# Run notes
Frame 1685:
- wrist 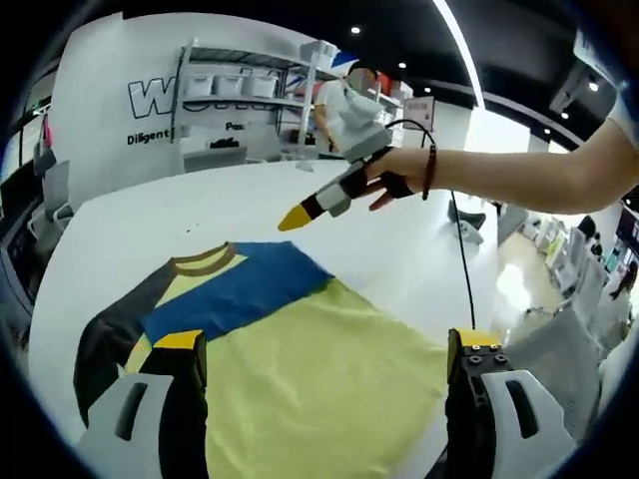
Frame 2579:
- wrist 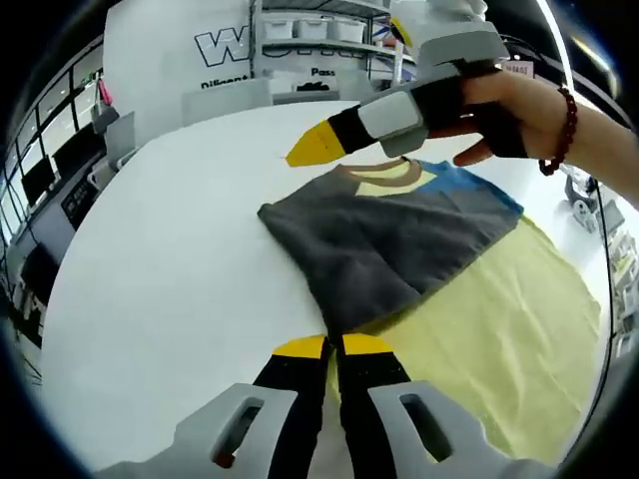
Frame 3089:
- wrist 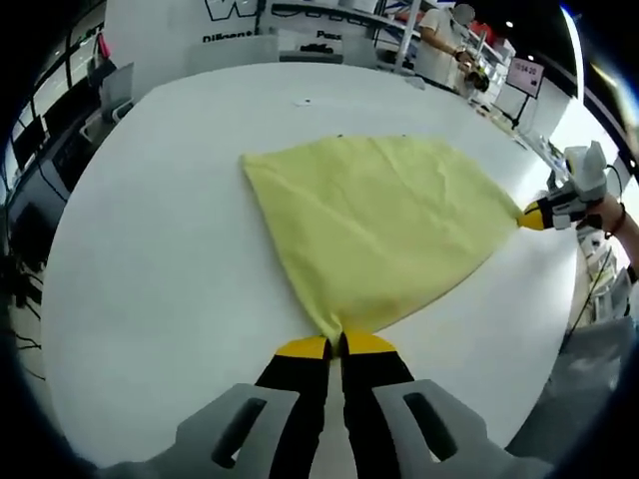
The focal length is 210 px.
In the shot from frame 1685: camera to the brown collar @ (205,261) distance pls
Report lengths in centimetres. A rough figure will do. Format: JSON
{"answer_cm": 33}
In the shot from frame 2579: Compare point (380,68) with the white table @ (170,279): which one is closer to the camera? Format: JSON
{"answer": "white table @ (170,279)"}
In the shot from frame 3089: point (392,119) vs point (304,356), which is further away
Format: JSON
{"answer": "point (392,119)"}
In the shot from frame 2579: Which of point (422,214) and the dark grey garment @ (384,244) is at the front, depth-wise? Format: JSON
{"answer": "dark grey garment @ (384,244)"}
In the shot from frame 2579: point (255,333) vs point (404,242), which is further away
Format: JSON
{"answer": "point (404,242)"}
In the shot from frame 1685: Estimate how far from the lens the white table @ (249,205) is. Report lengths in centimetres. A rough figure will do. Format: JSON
{"answer_cm": 57}
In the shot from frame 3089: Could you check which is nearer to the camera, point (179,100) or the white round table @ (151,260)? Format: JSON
{"answer": "white round table @ (151,260)"}
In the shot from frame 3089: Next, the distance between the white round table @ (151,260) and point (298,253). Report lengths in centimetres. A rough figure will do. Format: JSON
{"answer_cm": 13}
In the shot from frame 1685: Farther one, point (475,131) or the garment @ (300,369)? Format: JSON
{"answer": "point (475,131)"}
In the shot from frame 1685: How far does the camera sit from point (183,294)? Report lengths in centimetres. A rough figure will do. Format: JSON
{"answer_cm": 26}
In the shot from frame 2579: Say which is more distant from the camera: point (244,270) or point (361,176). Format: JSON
{"answer": "point (361,176)"}
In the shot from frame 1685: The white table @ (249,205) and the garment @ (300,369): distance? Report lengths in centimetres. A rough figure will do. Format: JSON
{"answer_cm": 48}
